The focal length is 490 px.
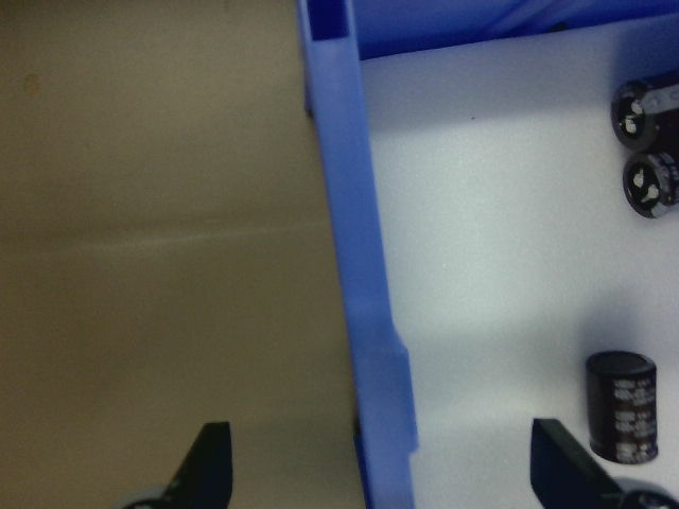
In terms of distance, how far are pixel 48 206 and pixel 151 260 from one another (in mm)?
55

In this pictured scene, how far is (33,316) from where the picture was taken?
0.825ft

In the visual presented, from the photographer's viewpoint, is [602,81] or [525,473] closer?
[602,81]

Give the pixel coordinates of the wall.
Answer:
[366, 275]

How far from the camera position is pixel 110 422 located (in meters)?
0.265

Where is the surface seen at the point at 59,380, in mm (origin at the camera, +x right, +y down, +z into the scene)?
(-150, 67, 259)

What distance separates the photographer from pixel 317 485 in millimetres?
280

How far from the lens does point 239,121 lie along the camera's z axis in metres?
0.239

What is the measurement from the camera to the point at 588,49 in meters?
0.225

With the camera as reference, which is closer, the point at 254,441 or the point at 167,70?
the point at 167,70

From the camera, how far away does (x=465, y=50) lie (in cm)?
22.4

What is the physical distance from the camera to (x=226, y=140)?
240 mm

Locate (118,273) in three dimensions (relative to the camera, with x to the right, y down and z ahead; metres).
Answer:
(-0.115, 0.010, 0.250)

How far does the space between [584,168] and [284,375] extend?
0.183m

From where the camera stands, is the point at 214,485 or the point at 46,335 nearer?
the point at 214,485

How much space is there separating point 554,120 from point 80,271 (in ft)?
0.795

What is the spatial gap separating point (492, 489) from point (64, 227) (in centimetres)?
25.7

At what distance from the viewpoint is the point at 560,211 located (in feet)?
0.764
